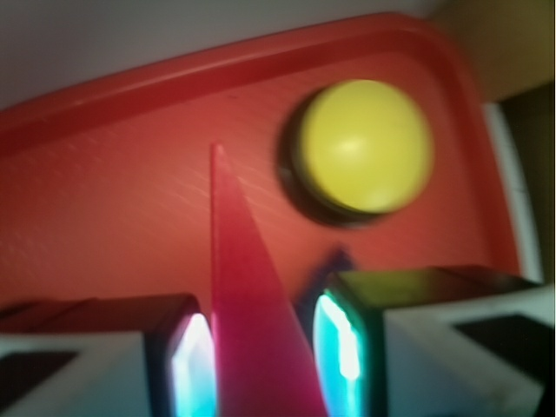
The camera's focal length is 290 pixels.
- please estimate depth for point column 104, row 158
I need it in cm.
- approximately 14.6cm
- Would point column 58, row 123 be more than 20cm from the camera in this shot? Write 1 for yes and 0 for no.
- 0
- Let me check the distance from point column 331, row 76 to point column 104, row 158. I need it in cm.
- approximately 13.8cm
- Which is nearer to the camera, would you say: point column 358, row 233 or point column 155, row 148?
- point column 155, row 148
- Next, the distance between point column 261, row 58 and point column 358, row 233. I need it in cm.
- approximately 11.4cm
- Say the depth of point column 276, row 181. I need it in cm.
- approximately 16.4cm
